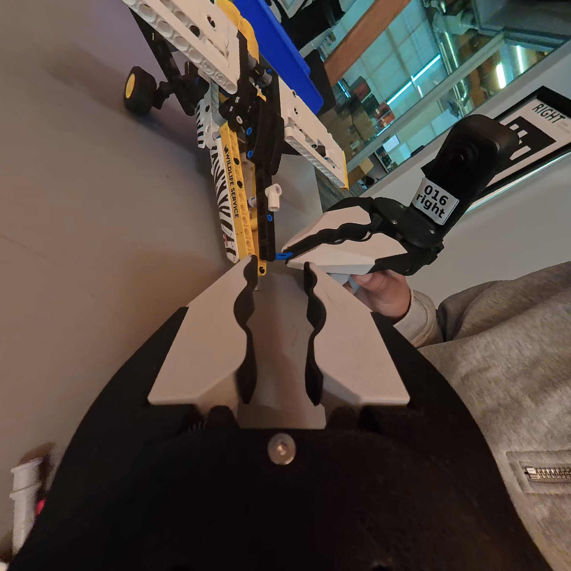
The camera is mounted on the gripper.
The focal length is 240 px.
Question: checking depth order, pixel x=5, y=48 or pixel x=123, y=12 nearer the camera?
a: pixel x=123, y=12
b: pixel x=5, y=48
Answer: b

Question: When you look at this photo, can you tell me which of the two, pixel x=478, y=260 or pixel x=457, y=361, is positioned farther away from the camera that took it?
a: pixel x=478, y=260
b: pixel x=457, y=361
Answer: a

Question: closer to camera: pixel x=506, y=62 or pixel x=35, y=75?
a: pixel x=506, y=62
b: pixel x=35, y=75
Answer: b

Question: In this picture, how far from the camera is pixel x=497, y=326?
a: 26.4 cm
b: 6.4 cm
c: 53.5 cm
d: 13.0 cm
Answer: a

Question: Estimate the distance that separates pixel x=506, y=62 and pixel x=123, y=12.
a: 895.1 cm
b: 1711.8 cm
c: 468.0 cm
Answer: c

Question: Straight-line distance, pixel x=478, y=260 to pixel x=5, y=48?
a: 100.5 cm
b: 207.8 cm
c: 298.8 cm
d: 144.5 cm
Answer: c

